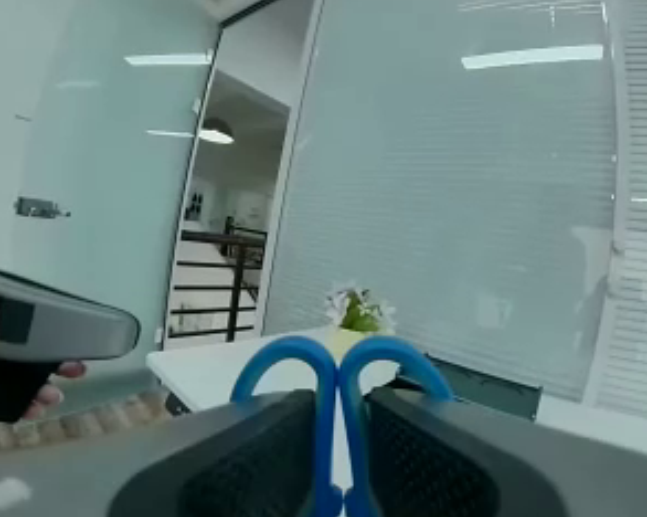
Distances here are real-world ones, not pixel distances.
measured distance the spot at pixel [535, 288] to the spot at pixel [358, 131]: 75.6 cm
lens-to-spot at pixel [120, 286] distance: 168.3 cm
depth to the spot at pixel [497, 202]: 80.7 cm
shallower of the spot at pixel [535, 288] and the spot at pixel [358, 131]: The spot at pixel [535, 288]
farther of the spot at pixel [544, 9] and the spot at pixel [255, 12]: The spot at pixel [255, 12]
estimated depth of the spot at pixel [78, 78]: 125.3 cm
